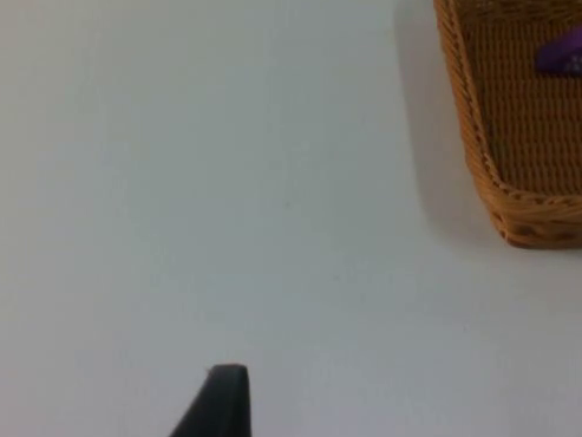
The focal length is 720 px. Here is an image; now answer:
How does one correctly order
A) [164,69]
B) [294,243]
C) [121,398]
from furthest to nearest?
[164,69]
[294,243]
[121,398]

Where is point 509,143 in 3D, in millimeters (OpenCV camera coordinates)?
(165, -57, 554)

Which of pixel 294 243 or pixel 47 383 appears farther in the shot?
pixel 294 243

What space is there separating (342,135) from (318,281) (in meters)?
0.143

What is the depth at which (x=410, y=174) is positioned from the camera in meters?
0.544

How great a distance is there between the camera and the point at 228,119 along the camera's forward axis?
585 mm

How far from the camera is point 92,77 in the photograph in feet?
2.043

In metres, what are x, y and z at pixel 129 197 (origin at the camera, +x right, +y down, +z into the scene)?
(-0.120, -0.015, 0.532)

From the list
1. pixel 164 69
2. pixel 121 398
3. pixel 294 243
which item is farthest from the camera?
pixel 164 69

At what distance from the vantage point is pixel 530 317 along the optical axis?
1.521ft

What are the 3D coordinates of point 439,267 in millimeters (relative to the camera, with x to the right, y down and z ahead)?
(99, 33, 489)

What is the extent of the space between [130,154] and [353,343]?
235 millimetres

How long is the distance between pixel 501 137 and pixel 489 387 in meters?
0.209

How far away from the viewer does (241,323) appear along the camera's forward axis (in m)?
0.462

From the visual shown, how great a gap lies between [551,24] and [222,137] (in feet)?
1.030

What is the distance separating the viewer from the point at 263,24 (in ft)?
2.198

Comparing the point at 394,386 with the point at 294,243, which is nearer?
the point at 394,386

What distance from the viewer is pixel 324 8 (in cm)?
68.4

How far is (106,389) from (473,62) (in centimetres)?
39.9

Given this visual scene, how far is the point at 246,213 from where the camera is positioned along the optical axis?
1.709 feet

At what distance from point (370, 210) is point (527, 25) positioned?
0.258m

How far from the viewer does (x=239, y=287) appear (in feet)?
1.573
